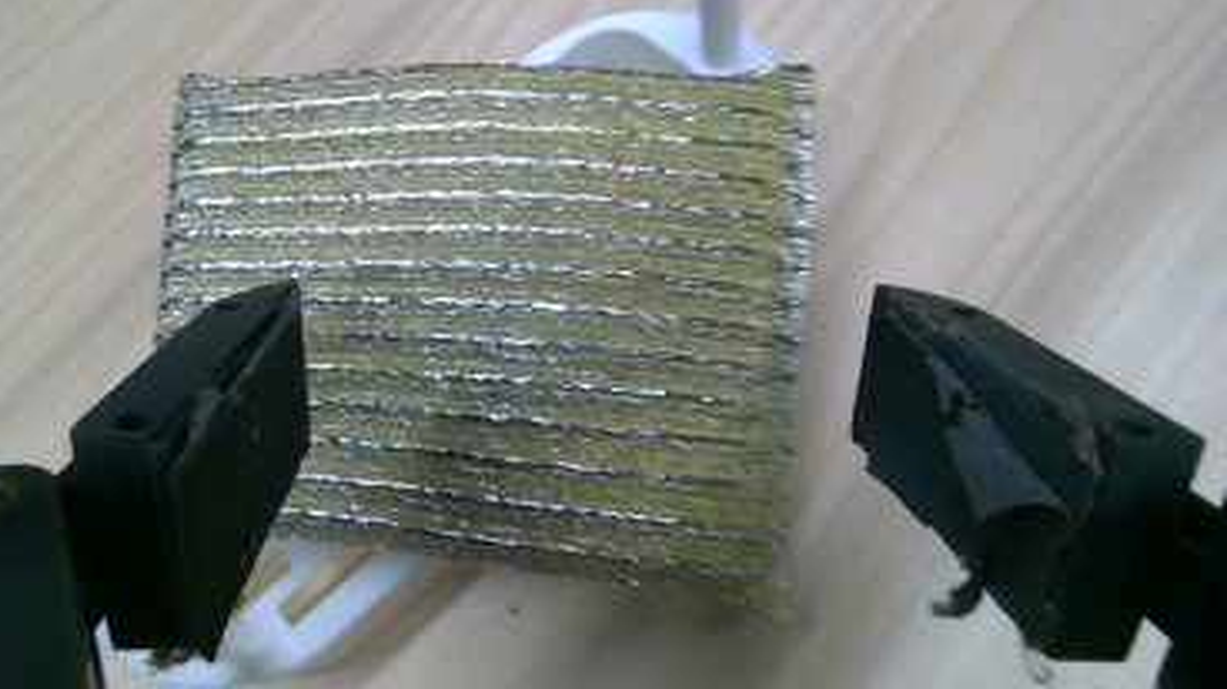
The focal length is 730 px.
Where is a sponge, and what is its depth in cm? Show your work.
Location: (496, 302)
Endpoints: (160, 278), (796, 339)
Apparent span = sqrt((796 - 160)^2 + (339 - 278)^2) = 639 px
Physical span ≈ 11.2 cm
Distance from the camera = focal length * physical span / apparent span = 730 * 11.2 / 639 = 12.8 cm
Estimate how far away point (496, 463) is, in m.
0.119
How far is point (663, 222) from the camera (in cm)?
12.0
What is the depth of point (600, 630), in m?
0.136
